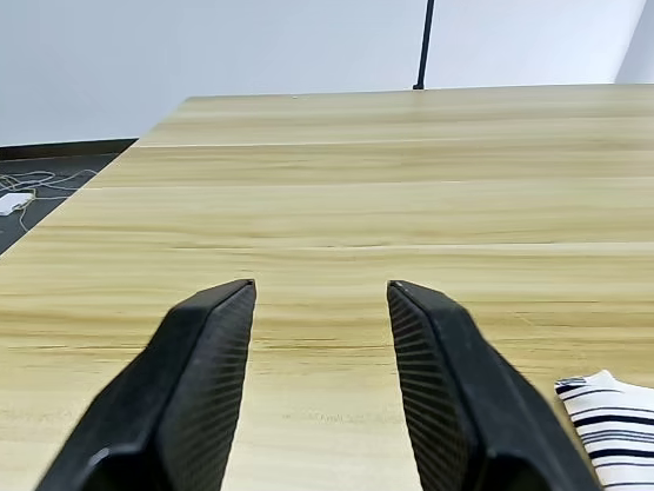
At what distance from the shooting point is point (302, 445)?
19.1 cm

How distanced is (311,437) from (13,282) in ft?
1.004

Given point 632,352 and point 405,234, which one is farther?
point 405,234

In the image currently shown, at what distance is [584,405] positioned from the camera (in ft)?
0.651

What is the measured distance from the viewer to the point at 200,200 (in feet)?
1.407

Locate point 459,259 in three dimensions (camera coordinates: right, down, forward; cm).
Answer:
(11.9, 1.3, 31.9)

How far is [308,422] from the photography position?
0.663 feet

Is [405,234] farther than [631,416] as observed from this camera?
Yes

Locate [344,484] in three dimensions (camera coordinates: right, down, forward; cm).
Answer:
(0.9, 12.2, 17.4)

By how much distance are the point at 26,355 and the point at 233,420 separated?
0.260 m

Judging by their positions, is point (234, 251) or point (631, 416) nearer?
point (631, 416)

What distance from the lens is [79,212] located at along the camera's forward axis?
1.374 feet

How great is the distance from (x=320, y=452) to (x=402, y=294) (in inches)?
5.81

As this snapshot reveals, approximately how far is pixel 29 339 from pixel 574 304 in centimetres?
41.0

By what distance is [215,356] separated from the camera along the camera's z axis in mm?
67

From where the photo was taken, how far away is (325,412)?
206mm

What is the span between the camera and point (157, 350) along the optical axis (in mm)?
62

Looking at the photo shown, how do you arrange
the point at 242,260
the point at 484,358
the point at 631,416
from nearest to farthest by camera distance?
the point at 484,358 → the point at 631,416 → the point at 242,260

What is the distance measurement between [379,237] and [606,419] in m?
0.220

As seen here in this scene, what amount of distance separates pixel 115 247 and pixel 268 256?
0.511 ft

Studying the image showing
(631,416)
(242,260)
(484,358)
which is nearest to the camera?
(484,358)

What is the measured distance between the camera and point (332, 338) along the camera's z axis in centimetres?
25.1

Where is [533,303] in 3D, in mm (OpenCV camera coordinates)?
(161, 45, 273)
